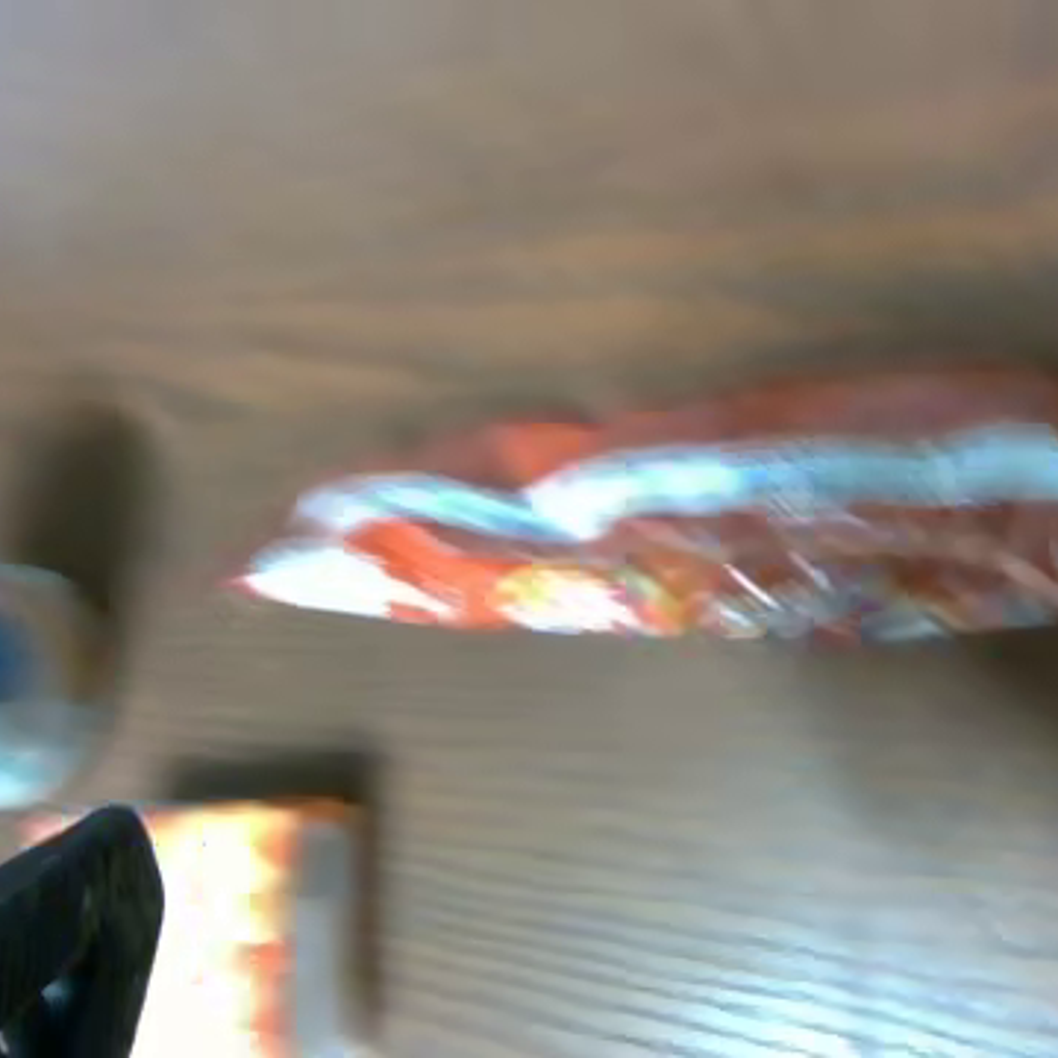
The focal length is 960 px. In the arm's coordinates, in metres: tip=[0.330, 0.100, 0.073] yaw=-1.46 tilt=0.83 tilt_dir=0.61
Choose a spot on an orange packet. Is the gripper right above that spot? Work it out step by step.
Orange packet: pixel (747, 545)
Spot straight below the gripper: (842, 841)
Error right in the image ≈ -0.014 m
Error up in the image ≈ 0.054 m
Image right, in the arm's axes = (cos(yaw), sin(yaw)) = (cos(-1.46), sin(-1.46)) = (0.111, -0.994)
Image up, in the arm's axes = (-sin(yaw), cos(yaw)) = (0.994, 0.111)
Move = error right × image right + error up × image up = -0.014 × (0.111, -0.994) + 0.054 × (0.994, 0.111) = (0.052, 0.020) m
Goal = tip + move = (0.330, 0.100) + (0.052, 0.020) = (0.382, 0.120) m
Distance to move = √(0.052² + 0.020²) = 0.056 m
Lined up (within 0.02 m)? 0.056 ≥ 0.02, so no
